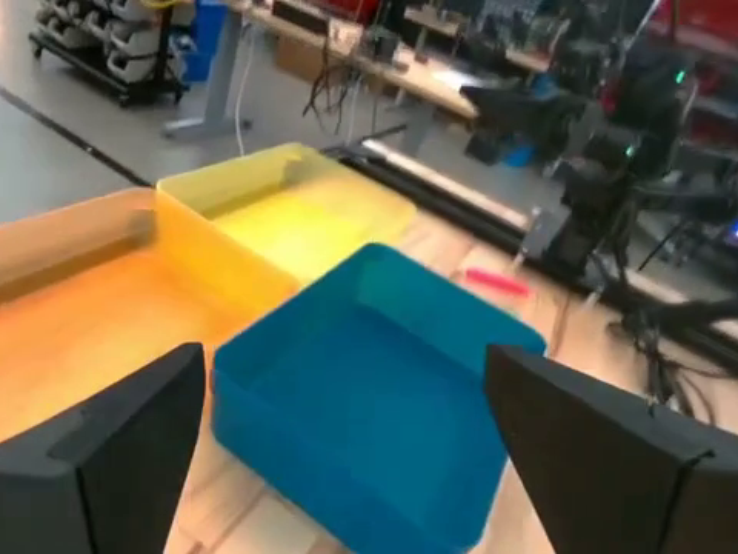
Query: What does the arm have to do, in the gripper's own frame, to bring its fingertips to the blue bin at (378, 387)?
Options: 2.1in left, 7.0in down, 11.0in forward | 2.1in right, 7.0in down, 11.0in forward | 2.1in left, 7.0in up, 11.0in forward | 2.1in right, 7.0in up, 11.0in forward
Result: 2.1in right, 7.0in down, 11.0in forward
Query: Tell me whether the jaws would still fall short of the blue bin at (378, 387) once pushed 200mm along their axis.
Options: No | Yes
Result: Yes
